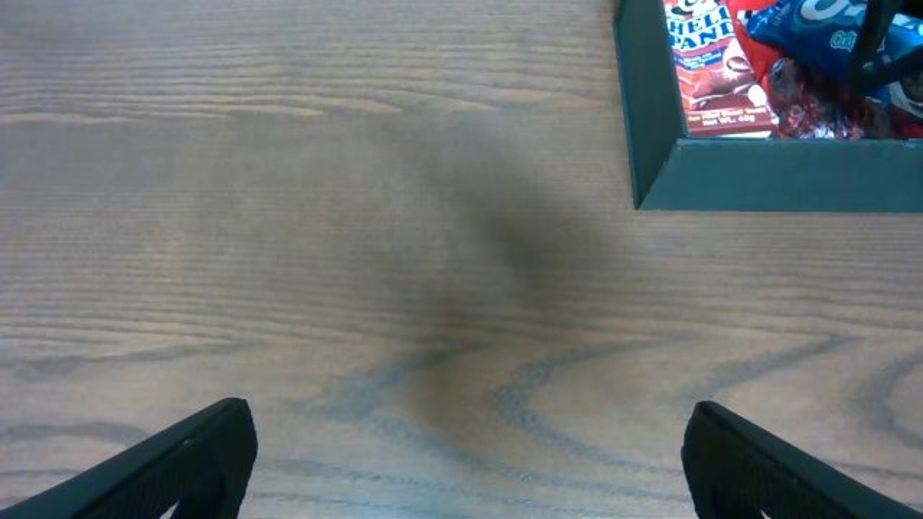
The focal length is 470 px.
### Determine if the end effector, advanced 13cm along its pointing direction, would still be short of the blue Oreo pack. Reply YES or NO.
YES

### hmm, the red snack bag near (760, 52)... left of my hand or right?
Confirmed: right.

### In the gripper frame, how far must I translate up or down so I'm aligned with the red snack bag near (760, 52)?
It's 6.1cm up in the gripper's frame.

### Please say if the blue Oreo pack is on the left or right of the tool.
I'd say right.

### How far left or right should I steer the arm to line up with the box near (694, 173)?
My estimate is 13.5cm right.

